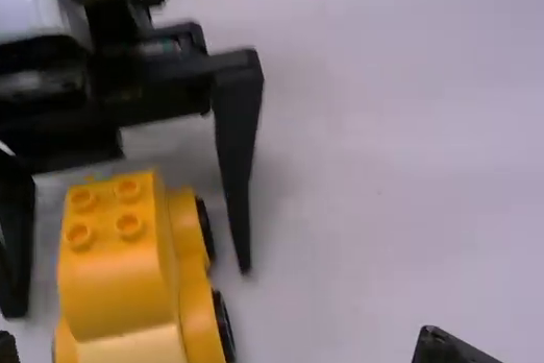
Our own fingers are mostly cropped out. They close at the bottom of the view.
fingertips to the taxi along approach axis (meters): 0.03
the taxi left-right relation to gripper: left
